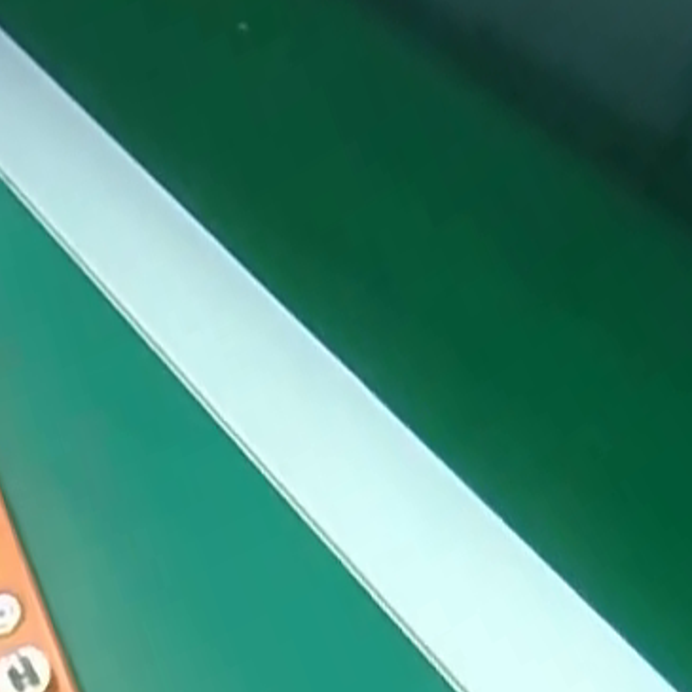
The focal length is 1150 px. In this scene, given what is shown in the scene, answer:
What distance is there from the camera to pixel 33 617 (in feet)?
0.900

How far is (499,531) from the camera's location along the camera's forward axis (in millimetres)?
324

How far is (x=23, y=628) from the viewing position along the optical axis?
0.892 ft

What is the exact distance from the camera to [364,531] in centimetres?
33.1

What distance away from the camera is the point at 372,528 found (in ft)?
1.082

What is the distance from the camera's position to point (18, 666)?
25.3 centimetres

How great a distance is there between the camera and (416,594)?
1.052 ft

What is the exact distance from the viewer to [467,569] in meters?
0.322

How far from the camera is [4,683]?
0.831ft
